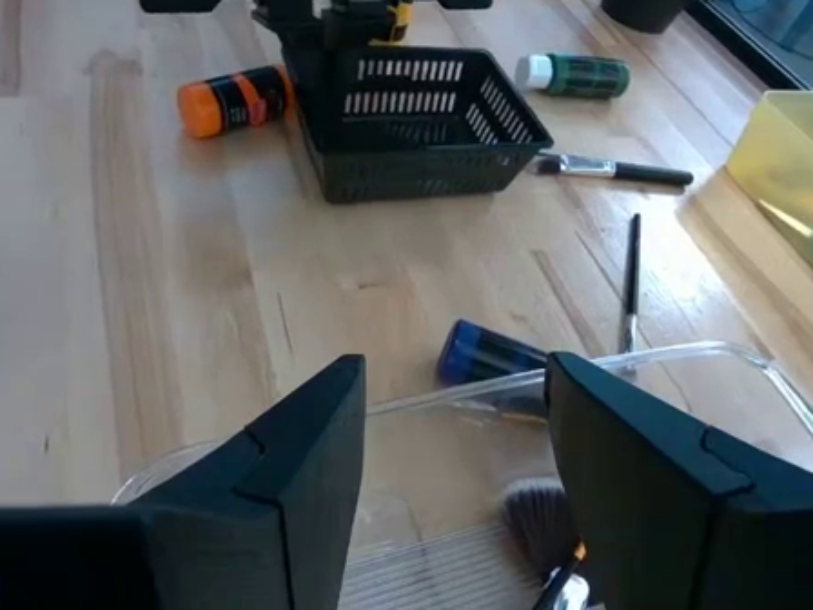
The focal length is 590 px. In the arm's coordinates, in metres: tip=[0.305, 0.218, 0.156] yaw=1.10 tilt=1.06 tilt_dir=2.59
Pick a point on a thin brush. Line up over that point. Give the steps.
Thin brush: pixel (538, 516)
Where the gripper would land: (375, 599)
Offset right in the picture ≈ 0.069 m
Offset up in the picture ≈ 0.033 m
Picture right, in the arm's axes = (cos(yaw), sin(yaw)) = (cos(1.10), sin(1.10)) = (0.454, 0.891)
Picture up, in the arm's axes = (-sin(yaw), cos(yaw)) = (-0.891, 0.454)
Move = offset right × picture right + offset up × picture up = 0.069 × (0.454, 0.891) + 0.033 × (-0.891, 0.454) = (0.002, 0.076) m
Goal = tip + move = (0.305, 0.218) + (0.002, 0.076) = (0.307, 0.294) m
Length of the move = √(0.002² + 0.076²) = 0.076 m
Already lined up (within 0.02 m)? 0.076 ≥ 0.02, so no
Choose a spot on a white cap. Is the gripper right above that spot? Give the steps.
White cap: pixel (534, 68)
Where the gripper would land: (375, 599)
Offset right in the picture ≈ 0.112 m
Offset up in the picture ≈ 0.402 m
Picture right, in the arm's axes = (cos(yaw), sin(yaw)) = (cos(1.10), sin(1.10)) = (0.454, 0.891)
Picture up, in the arm's axes = (-sin(yaw), cos(yaw)) = (-0.891, 0.454)
Move = offset right × picture right + offset up × picture up = 0.112 × (0.454, 0.891) + 0.402 × (-0.891, 0.454) = (-0.307, 0.282) m
Goal = tip + move = (0.305, 0.218) + (-0.307, 0.282) = (-0.002, 0.500) m
Length of the move = √((-0.307)² + 0.282²) = 0.417 m
Lined up (within 0.02 m)? 0.417 ≥ 0.02, so no
